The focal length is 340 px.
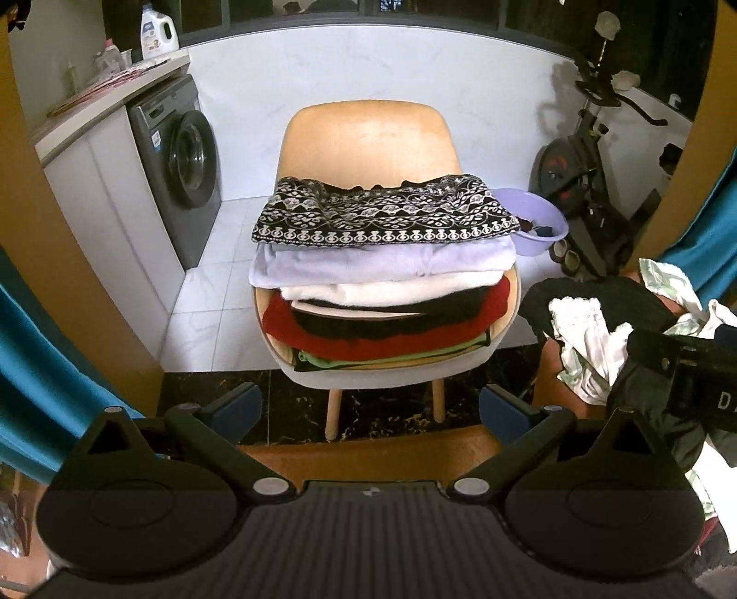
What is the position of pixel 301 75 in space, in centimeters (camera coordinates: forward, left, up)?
(140.8, 34.1, 113.3)

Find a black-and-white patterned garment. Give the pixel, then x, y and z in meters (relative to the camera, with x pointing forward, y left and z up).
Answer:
(382,216), at (0.575, -0.020, 0.150)

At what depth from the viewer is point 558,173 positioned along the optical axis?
1.574 metres

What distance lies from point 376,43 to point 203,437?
1.815 m

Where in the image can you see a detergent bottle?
(159,30)

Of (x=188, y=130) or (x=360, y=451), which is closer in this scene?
(x=360, y=451)

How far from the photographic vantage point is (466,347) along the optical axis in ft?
2.229

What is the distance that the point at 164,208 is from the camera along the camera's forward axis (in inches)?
46.04

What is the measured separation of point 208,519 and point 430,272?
556mm

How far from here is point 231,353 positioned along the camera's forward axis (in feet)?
3.923

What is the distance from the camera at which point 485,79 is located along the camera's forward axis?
4.833ft

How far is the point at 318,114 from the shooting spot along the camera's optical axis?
0.727m

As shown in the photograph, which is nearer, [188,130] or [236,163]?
[188,130]

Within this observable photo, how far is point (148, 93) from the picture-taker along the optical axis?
94.7 centimetres

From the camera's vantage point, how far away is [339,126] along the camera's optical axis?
739mm

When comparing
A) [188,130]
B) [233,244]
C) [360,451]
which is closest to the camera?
[360,451]

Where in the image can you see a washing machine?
[179, 161]

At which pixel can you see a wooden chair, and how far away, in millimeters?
(369, 133), 750 millimeters

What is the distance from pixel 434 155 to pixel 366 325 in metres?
0.455

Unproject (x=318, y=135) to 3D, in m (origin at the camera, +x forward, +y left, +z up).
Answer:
(0.739, 0.124, 0.399)

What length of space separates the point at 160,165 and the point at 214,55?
705mm
